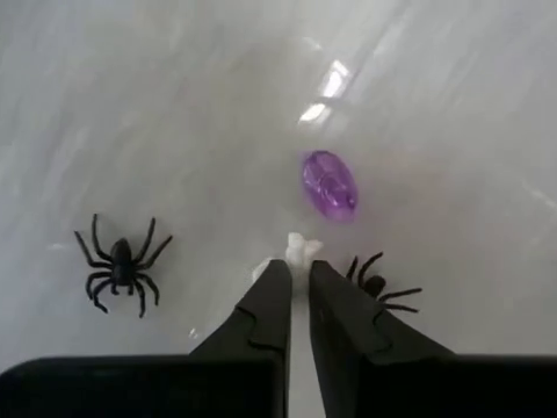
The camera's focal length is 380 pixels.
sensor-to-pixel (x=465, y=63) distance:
0.112 meters
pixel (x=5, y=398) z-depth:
0.035 meters
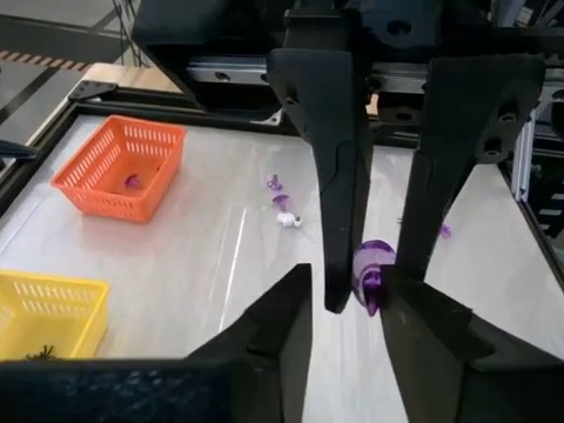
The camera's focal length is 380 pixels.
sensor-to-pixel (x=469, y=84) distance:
0.097 meters
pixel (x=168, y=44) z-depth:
0.130 meters
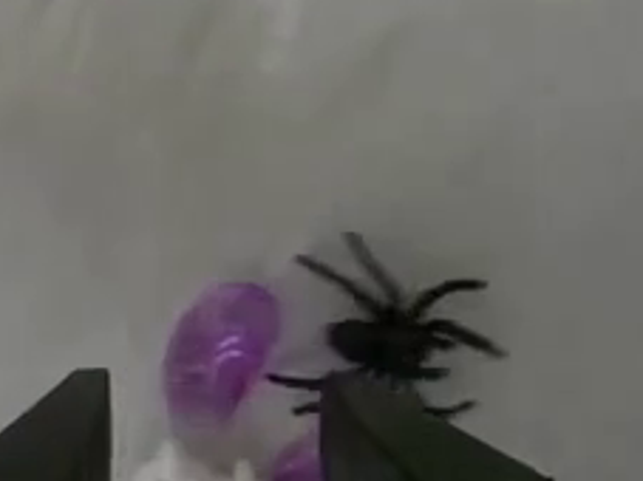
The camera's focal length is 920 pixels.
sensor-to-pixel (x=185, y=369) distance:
0.141 meters
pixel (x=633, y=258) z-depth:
0.152 meters
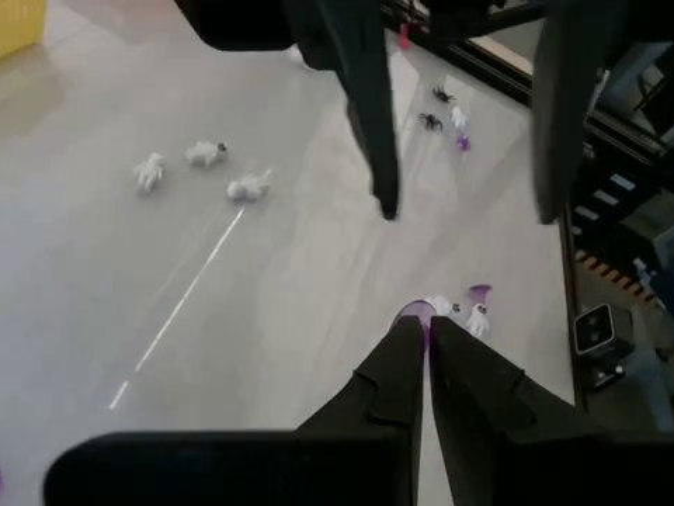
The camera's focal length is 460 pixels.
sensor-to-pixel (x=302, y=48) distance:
0.151 meters
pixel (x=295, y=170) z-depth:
0.426 meters
